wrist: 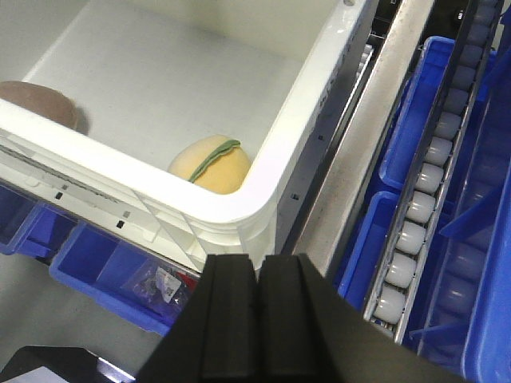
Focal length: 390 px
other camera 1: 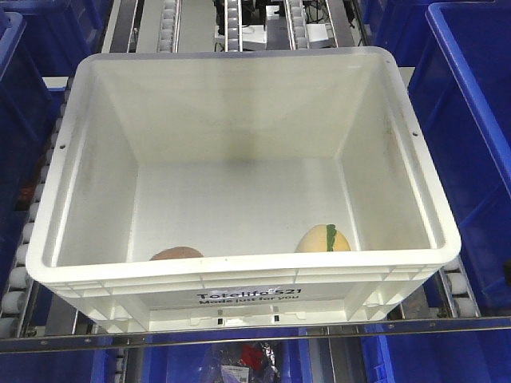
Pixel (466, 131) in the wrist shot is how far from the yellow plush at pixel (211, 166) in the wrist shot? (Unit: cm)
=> The distance separating the yellow plush at pixel (211, 166) in the wrist shot and pixel (466, 131) in the wrist shot is roughly 33.1 centimeters.
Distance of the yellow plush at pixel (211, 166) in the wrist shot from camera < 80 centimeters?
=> Yes
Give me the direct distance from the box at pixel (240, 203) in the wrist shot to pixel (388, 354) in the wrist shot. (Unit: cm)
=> The Euclidean distance from the box at pixel (240, 203) in the wrist shot to pixel (388, 354) in the wrist shot measures 12.6 centimeters.
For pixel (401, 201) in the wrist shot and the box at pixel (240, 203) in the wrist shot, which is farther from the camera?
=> Between pixel (401, 201) in the wrist shot and the box at pixel (240, 203) in the wrist shot, the one lying at greater depth is pixel (401, 201) in the wrist shot.
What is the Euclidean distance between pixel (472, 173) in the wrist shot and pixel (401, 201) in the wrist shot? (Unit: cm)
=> The 3D distance between pixel (472, 173) in the wrist shot and pixel (401, 201) in the wrist shot comes to 7.9 centimeters.
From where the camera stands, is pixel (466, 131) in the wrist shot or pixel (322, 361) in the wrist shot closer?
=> Looking at pixel (466, 131) in the wrist shot and pixel (322, 361) in the wrist shot, the camera sits closer to pixel (322, 361) in the wrist shot.
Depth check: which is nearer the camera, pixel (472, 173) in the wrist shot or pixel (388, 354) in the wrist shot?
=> Checking pixel (472, 173) in the wrist shot against pixel (388, 354) in the wrist shot, the one with less depth is pixel (388, 354) in the wrist shot.
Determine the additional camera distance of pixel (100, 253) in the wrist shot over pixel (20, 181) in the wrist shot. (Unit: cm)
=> The extra depth of pixel (100, 253) in the wrist shot over pixel (20, 181) in the wrist shot is 43.4 centimeters.
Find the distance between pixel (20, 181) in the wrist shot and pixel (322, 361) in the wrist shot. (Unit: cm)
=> Between pixel (20, 181) in the wrist shot and pixel (322, 361) in the wrist shot, the distance is 45.3 centimeters.
